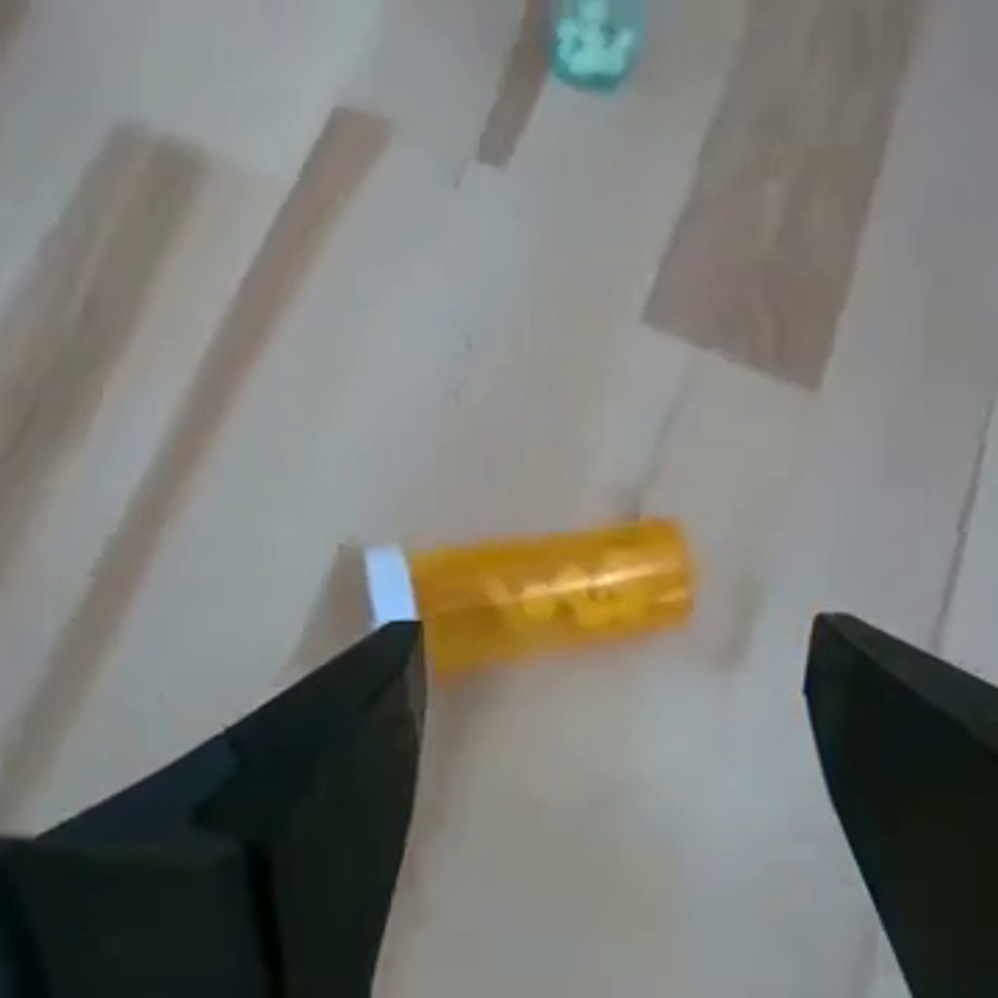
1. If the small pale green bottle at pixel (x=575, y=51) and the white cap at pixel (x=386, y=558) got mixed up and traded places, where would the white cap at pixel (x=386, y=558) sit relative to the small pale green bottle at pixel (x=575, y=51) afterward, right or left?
Right.
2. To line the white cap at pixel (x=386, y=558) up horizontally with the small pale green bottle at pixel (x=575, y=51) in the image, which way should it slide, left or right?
Right.
